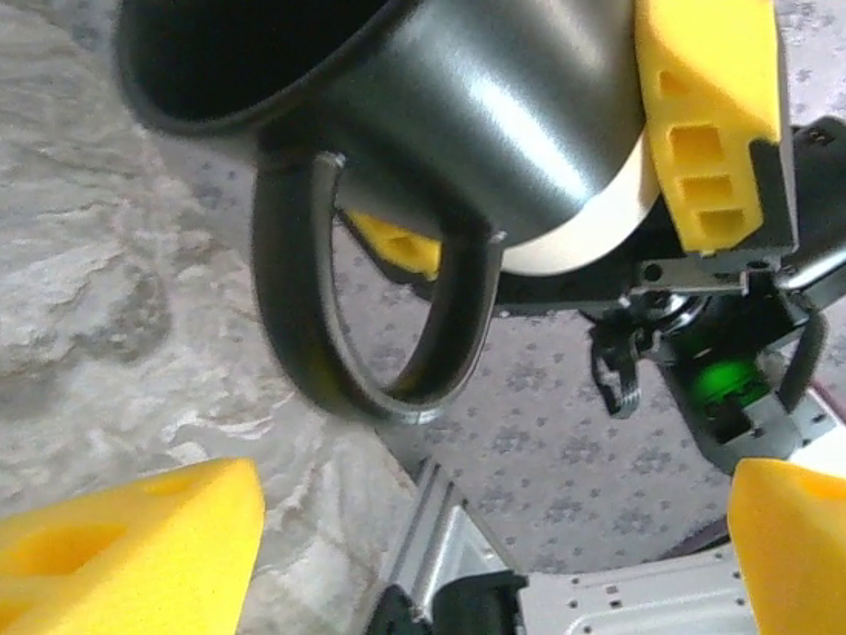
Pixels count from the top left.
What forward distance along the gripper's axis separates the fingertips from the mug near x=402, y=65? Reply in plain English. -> Only counting the approach direction, the mug near x=402, y=65 is forward of the fingertip plane by 0.010 m.
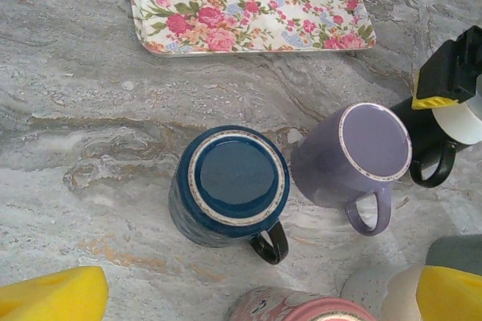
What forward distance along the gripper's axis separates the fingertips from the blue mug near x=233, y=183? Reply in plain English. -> Only counting the approach direction, the blue mug near x=233, y=183 is forward of the fingertip plane by 0.123 m.
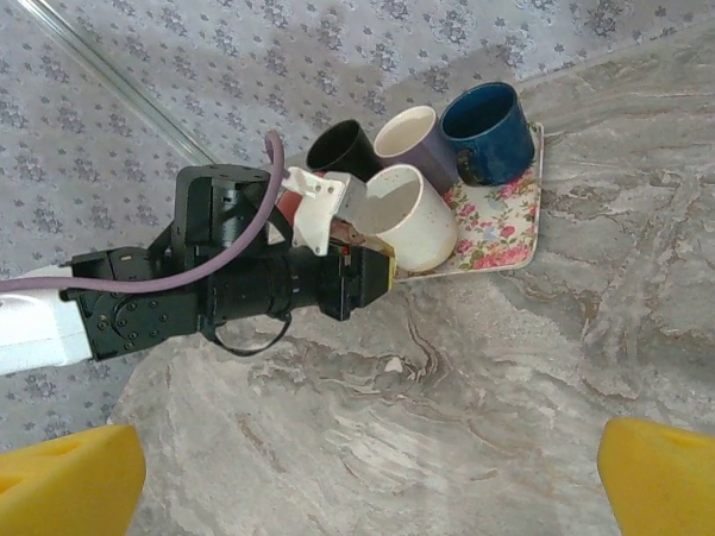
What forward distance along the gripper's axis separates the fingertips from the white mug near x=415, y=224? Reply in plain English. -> Only counting the approach direction, the white mug near x=415, y=224 is forward of the fingertip plane by 0.371 m.
